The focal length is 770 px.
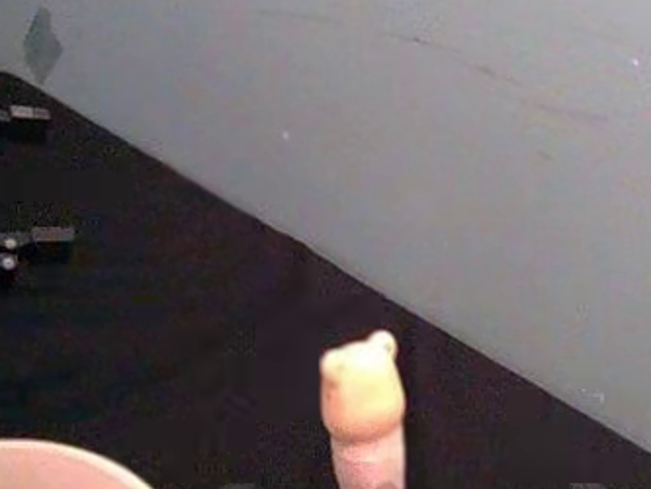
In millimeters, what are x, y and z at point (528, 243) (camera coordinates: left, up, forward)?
(-127, 1, 472)

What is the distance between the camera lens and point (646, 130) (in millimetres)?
405

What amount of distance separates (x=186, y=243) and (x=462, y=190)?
0.690 ft

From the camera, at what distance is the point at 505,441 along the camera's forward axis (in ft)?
1.431

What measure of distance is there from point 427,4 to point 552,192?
14.0 cm

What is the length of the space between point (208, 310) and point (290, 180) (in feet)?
0.446

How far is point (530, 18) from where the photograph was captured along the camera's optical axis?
1.420ft

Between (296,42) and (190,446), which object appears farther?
(296,42)

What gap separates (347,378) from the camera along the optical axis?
16.0cm

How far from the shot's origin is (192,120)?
0.659m

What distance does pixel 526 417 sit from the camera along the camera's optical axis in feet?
1.491

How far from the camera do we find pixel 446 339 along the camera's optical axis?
51.5 cm

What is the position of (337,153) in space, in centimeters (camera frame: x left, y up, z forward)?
(-0.9, 6.6, 56.0)

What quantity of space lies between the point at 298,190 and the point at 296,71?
0.296 ft

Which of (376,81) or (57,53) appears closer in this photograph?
(376,81)

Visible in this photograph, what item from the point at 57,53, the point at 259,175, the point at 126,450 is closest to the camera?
the point at 126,450

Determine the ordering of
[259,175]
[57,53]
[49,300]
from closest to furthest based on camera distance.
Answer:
[49,300] < [259,175] < [57,53]

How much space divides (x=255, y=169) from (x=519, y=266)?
23.9cm

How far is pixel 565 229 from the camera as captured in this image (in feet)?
1.487

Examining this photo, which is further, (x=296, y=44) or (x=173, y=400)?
(x=296, y=44)

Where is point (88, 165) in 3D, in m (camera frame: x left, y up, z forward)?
(0.199, 0.067, 0.668)

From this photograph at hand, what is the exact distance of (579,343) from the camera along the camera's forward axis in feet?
1.533

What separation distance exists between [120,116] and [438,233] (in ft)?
1.164
